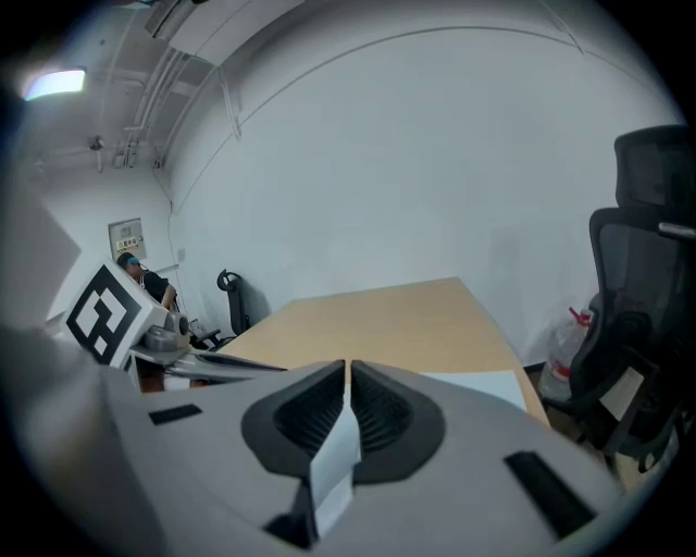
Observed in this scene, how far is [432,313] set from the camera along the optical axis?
1.621 ft

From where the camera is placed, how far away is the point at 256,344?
0.597 meters

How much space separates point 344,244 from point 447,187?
56.1 cm

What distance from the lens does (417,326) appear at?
45.8cm

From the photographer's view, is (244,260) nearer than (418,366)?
No

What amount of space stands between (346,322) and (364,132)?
871mm

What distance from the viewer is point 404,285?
0.790m

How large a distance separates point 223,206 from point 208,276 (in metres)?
0.825

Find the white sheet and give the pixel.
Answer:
(493, 384)

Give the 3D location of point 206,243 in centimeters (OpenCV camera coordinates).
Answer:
(-141.1, -34.0, 127.7)

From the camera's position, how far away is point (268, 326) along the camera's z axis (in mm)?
748

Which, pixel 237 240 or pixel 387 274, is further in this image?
pixel 237 240

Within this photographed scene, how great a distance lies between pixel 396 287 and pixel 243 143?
1.421 m

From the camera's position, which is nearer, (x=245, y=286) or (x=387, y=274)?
(x=387, y=274)

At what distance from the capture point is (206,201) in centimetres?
112.9

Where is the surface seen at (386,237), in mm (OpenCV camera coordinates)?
(172, -193, 763)

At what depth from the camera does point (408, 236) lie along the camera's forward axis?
0.728 m

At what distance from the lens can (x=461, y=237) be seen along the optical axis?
0.646 meters
